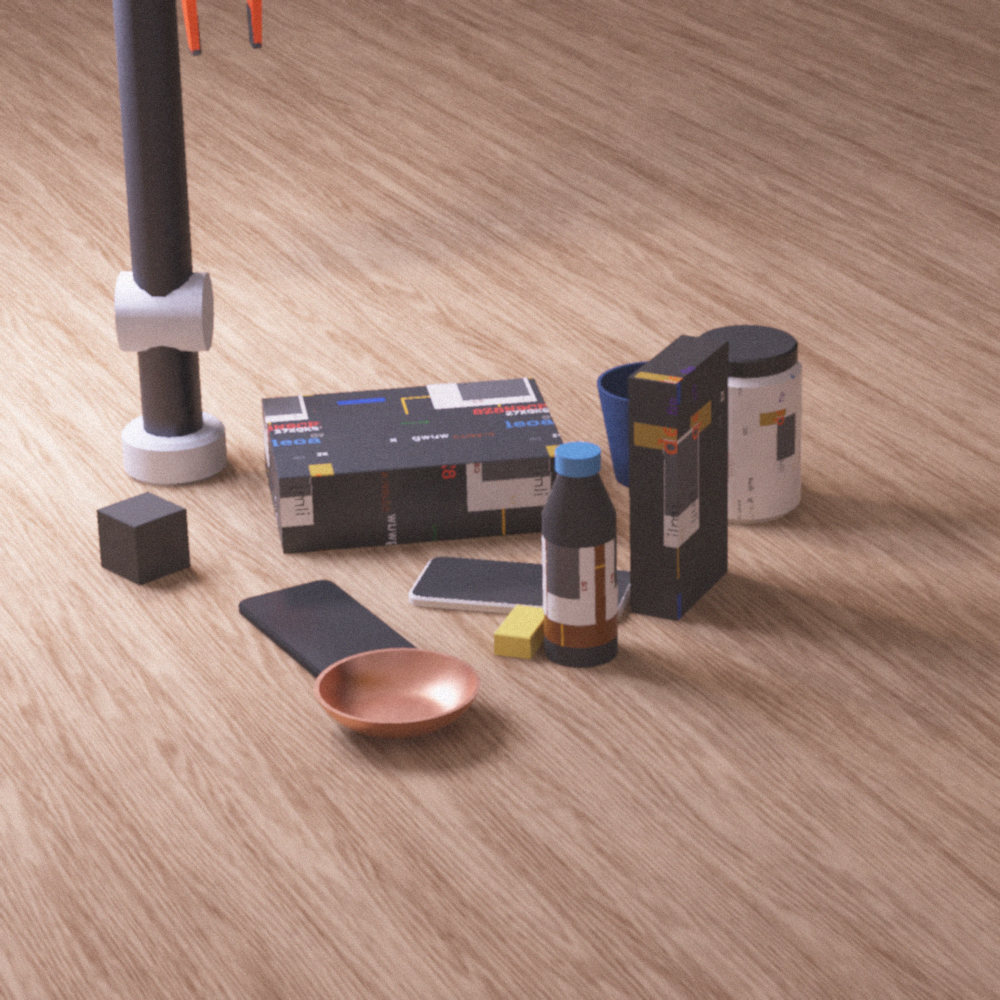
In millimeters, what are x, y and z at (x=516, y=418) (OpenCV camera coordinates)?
(12, -61, 2326)

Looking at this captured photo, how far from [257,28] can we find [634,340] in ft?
1.37

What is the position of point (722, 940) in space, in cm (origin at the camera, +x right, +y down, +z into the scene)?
(12.6, 24.9, 175.0)

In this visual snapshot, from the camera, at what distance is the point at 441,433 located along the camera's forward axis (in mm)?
2302

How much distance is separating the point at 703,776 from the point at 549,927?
20.2 cm

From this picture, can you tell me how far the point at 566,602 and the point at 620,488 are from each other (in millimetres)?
311

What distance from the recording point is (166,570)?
2224 mm

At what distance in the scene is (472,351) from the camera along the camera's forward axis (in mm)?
2633

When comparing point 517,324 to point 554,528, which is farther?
point 517,324

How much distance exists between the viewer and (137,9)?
2.25 m

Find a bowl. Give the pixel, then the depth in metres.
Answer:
(397, 691), 2.035 metres

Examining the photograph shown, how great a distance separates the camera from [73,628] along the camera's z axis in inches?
84.61

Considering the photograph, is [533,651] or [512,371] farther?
[512,371]

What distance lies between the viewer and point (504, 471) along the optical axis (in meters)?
2.25

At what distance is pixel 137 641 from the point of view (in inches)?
83.75

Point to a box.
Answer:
(409, 464)

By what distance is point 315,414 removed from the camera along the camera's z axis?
2344 mm

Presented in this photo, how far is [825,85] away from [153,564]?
138.9cm

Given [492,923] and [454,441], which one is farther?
[454,441]
